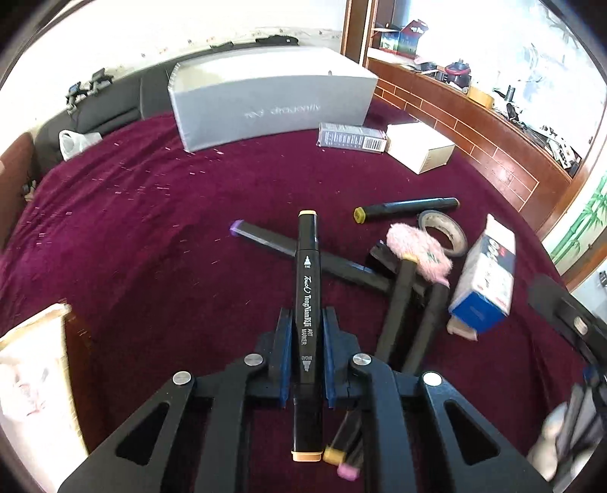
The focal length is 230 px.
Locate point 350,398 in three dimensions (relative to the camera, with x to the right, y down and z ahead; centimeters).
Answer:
(1.5, 4.7, 6.6)

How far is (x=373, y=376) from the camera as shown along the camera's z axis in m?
0.069

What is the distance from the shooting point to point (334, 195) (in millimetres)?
234

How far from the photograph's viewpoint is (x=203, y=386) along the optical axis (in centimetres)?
6.8

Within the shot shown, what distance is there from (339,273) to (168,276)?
5.36 inches

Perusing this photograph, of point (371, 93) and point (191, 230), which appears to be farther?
point (371, 93)

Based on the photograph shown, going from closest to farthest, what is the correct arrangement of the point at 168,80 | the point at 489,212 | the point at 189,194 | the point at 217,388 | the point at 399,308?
the point at 217,388 < the point at 399,308 < the point at 189,194 < the point at 489,212 < the point at 168,80

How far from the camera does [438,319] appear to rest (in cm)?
13.2

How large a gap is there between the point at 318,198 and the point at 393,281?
116mm

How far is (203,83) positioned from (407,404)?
48.2 cm

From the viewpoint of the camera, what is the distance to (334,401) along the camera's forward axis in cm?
6.7

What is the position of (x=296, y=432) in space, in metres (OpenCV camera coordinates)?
(-0.004, 0.080, 0.084)

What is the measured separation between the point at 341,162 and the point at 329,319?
22.8cm

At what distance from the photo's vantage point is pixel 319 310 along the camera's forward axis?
110 mm

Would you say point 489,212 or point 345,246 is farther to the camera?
point 489,212

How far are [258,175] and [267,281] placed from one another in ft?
0.445

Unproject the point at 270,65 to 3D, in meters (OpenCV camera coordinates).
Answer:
(-0.065, -0.364, 0.327)

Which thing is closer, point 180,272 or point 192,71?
point 180,272

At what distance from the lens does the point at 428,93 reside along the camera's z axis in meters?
0.704

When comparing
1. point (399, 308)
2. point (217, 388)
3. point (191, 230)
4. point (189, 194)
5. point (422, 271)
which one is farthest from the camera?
point (189, 194)

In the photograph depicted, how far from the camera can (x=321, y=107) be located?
28.6 cm

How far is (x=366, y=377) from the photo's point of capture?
0.070 meters

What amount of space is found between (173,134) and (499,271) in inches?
17.88
